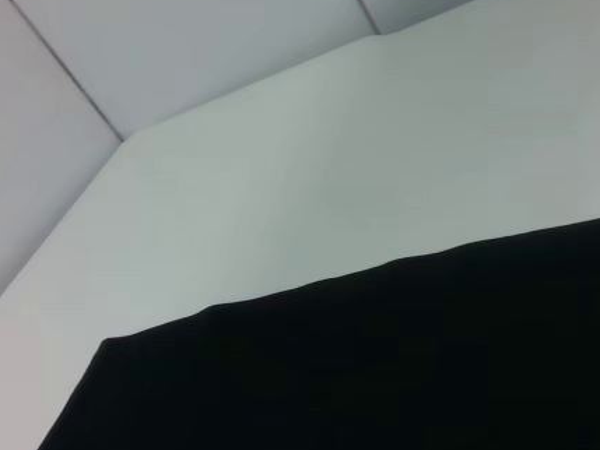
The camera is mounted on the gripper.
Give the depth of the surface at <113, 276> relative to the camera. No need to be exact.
807 mm.

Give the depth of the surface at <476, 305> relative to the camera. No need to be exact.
481 mm.

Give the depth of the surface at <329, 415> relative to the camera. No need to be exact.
476 mm.

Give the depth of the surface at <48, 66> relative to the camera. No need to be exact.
1035 mm.

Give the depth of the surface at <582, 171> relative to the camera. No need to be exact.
527 mm.

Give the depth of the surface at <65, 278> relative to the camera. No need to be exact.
871 mm.

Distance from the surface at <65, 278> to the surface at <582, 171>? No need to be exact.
546 mm.

